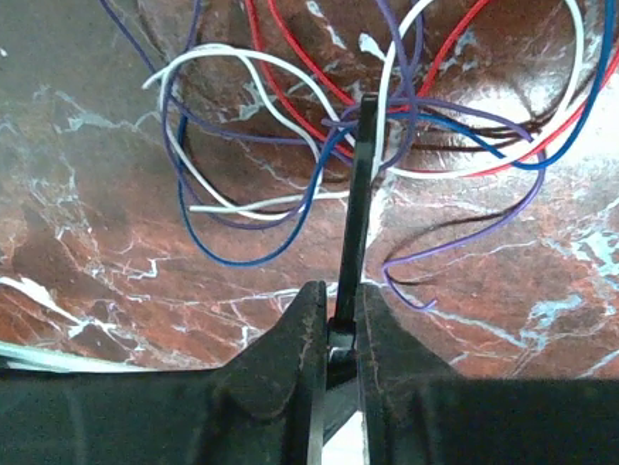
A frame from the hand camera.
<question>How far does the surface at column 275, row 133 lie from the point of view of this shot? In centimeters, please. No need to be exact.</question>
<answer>Its depth is about 21 centimeters.</answer>
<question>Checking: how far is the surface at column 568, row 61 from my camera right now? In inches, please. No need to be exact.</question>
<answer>Close to 6 inches.</answer>
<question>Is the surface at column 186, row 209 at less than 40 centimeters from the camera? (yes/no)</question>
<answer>yes</answer>
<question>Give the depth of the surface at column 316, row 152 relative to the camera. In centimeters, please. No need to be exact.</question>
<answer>Close to 20 centimeters.</answer>
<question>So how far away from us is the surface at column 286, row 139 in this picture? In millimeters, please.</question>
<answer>Estimated at 206 millimeters.</answer>
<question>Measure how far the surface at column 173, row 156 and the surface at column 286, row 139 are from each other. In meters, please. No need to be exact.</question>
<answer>I get 0.06 meters.</answer>
